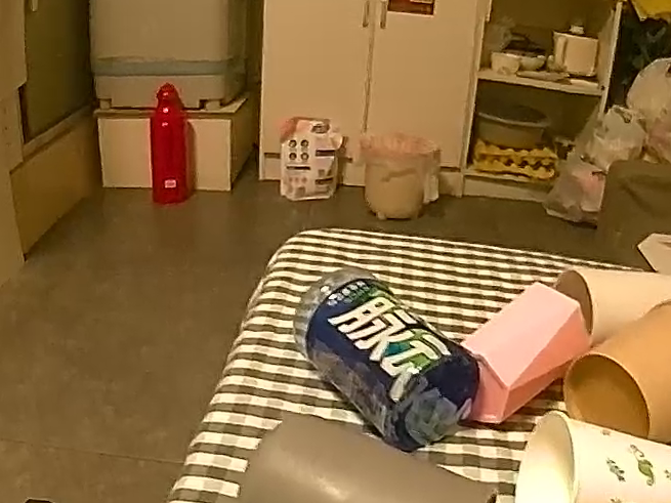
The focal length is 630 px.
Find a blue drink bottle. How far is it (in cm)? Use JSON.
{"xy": [389, 359], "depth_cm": 33.9}
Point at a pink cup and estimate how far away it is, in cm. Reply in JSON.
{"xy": [525, 357], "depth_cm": 37.1}
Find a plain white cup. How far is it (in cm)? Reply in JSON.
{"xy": [625, 295], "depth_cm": 41.0}
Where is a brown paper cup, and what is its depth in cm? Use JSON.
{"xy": [656, 367], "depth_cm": 32.7}
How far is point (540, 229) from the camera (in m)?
1.951
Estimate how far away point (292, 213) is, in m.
1.954
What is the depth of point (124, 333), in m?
1.349
